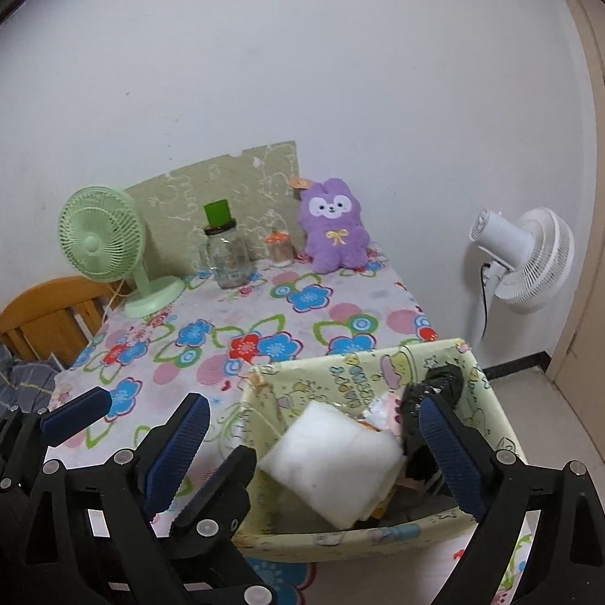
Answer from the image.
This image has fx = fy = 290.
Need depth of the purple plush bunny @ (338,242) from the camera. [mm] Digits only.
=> 571
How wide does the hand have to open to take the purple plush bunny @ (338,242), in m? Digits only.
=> 0.12
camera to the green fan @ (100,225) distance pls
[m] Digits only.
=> 0.42
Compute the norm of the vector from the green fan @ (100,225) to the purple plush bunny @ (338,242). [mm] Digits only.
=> 484
